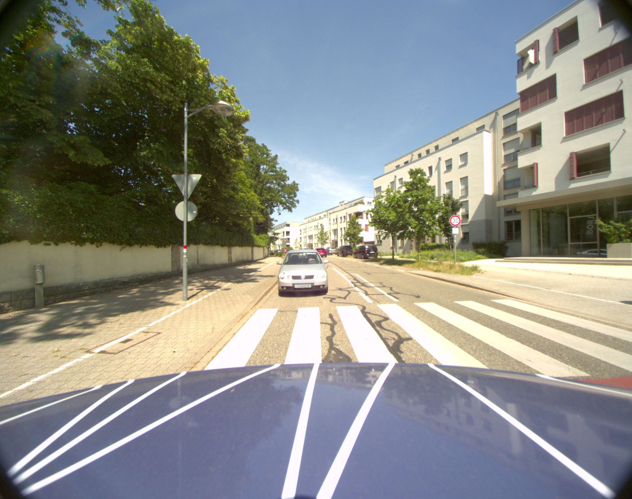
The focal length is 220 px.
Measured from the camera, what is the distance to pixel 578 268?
36.5ft

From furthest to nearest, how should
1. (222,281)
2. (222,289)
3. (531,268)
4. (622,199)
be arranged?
(622,199) > (531,268) > (222,281) > (222,289)

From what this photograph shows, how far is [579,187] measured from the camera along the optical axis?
14071mm

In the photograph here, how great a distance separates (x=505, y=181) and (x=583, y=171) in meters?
8.49

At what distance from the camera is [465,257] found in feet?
54.5

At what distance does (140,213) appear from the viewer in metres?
8.58

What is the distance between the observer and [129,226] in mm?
7890

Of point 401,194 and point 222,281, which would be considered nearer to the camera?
point 222,281

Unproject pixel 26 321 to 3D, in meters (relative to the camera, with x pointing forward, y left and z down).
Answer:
(5.17, 6.77, 1.62)

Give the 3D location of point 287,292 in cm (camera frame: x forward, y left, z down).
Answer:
(673, 89, 124)

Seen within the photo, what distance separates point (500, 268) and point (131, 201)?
1869cm

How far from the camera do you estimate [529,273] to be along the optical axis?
34.7ft

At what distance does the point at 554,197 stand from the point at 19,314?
24306 mm

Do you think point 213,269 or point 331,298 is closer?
point 331,298

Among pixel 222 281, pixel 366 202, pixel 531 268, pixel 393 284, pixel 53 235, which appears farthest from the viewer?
pixel 366 202

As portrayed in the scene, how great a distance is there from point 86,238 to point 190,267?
16.9ft

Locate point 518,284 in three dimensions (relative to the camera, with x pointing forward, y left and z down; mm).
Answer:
(8006, -7280, 1192)

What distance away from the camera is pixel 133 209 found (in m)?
8.47

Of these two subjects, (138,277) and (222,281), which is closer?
(138,277)

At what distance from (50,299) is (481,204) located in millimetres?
32547

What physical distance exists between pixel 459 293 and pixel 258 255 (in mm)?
20658

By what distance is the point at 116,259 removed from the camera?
7.80 metres

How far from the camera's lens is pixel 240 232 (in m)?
18.7
